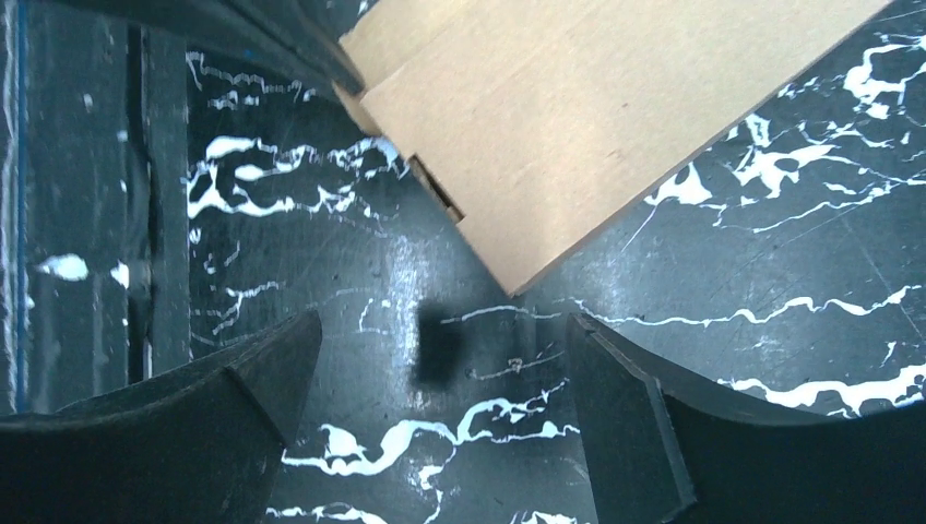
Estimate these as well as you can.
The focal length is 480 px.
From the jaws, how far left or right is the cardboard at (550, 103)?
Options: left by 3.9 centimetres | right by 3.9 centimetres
right by 3.9 centimetres
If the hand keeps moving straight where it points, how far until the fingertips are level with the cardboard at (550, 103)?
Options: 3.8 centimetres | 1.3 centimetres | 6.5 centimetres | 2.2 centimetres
6.5 centimetres
